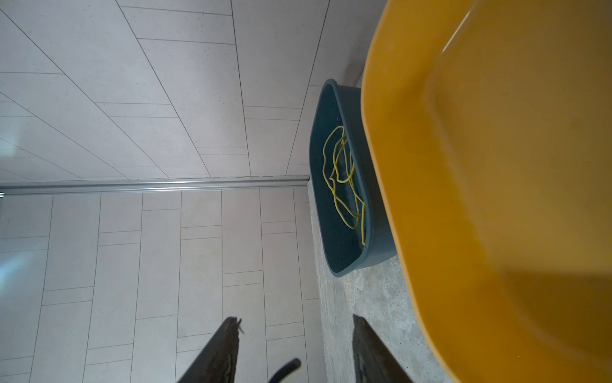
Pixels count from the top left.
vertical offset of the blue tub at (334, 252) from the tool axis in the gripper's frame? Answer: Down: 128 mm.
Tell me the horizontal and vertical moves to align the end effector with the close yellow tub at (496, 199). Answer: Right: 141 mm and up: 25 mm.
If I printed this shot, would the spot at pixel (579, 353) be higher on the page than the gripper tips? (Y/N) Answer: N.
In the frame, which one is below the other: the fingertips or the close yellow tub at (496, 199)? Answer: The fingertips.
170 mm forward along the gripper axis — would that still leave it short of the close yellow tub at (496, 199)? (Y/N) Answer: N.
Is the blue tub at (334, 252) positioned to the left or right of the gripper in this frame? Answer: Right.
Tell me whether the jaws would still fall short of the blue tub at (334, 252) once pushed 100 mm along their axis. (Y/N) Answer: Y.
